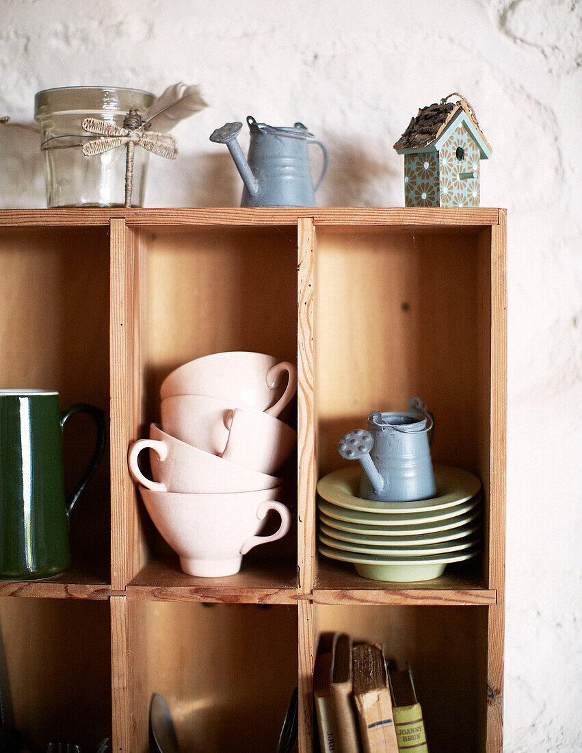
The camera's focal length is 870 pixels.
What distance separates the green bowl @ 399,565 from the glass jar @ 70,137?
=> Just about 45.1 cm.
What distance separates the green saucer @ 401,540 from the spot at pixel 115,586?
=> Just about 23.7 cm.
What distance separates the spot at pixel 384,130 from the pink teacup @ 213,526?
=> Just about 39.4 cm.
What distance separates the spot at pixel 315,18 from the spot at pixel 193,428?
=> Just about 39.9 cm.
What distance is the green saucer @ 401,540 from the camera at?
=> I'd say 70.6 cm.
